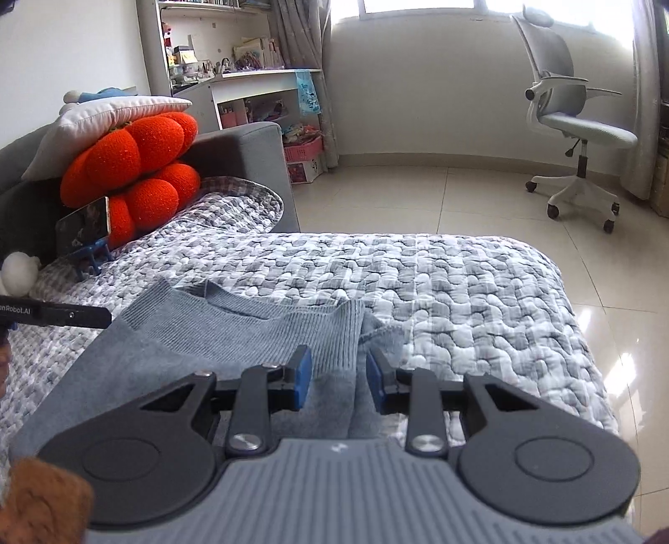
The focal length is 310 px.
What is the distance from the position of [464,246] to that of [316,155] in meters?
1.823

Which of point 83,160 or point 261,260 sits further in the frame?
point 83,160

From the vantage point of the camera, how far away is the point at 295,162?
188.7cm

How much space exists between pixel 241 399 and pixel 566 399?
0.660ft

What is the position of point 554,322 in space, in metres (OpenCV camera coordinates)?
(0.184, 0.037, 0.213)

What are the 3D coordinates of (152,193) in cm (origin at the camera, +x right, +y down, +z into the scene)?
(-37.0, -17.0, 53.2)

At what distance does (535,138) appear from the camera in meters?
1.530

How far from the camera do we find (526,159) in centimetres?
163.5

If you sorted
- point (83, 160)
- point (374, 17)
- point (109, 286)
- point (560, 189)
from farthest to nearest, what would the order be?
1. point (374, 17)
2. point (560, 189)
3. point (83, 160)
4. point (109, 286)

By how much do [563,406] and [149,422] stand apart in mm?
217

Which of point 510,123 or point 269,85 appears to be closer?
point 269,85

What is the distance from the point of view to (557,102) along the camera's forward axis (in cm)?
101.6

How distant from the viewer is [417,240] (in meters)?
0.357

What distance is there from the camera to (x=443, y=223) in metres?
1.258

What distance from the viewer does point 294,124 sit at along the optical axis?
1862 mm

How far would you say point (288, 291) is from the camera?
30.5cm

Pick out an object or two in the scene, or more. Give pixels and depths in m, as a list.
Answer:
- blue stand (101, 250): 0.468 m
- white office chair (581, 136): 0.932 m
- sweater (218, 331): 0.242 m

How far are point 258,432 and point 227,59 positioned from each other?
207.5cm
